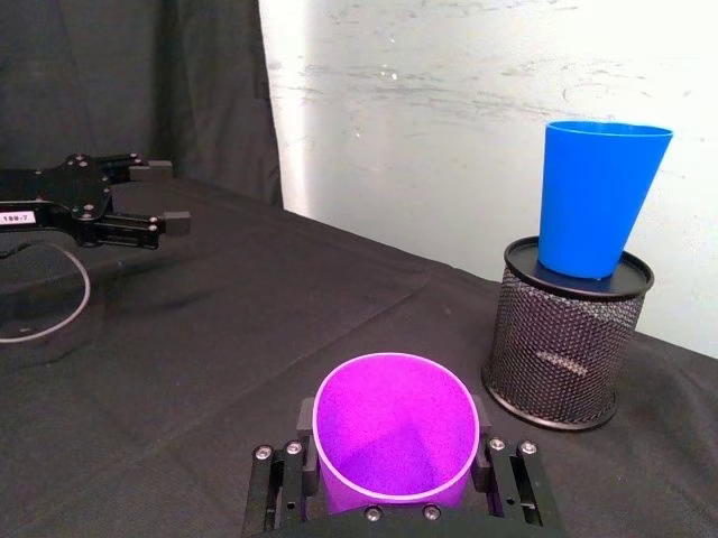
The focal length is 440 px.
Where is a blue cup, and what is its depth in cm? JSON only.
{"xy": [599, 165], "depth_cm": 22.2}
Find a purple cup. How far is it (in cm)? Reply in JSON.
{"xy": [395, 419], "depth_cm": 17.1}
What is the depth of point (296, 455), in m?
0.137
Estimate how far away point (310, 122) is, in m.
0.980
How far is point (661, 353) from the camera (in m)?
0.348
